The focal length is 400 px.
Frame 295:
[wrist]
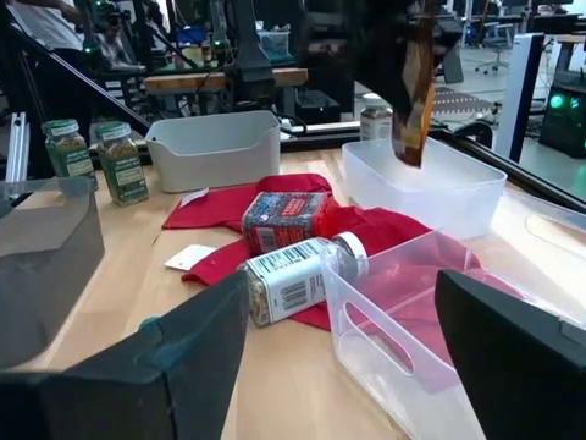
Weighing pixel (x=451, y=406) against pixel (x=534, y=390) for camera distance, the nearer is pixel (x=534, y=390).
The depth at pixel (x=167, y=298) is 0.366 metres.
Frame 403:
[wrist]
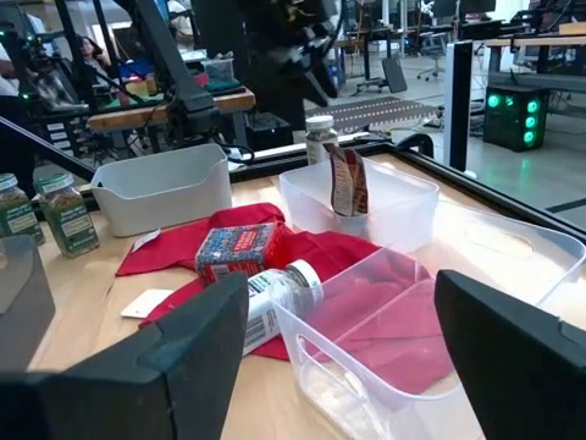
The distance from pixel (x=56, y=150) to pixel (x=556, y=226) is 0.760 metres.
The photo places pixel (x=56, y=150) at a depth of 0.694 metres.
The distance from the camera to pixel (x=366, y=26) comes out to 4.585 metres.
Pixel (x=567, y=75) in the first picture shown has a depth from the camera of 4.015 metres.
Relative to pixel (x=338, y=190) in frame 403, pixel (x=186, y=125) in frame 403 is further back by 0.225 metres.
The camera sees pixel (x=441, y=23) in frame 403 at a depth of 4.509 metres.
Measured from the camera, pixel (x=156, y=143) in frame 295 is 0.562 metres away.
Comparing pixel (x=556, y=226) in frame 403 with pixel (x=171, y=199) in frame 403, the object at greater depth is pixel (x=171, y=199) in frame 403.
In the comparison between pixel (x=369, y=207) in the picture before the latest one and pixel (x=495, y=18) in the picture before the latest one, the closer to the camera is pixel (x=369, y=207) in the picture before the latest one.
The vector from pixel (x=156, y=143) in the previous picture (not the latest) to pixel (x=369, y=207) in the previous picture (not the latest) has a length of 0.312 metres.
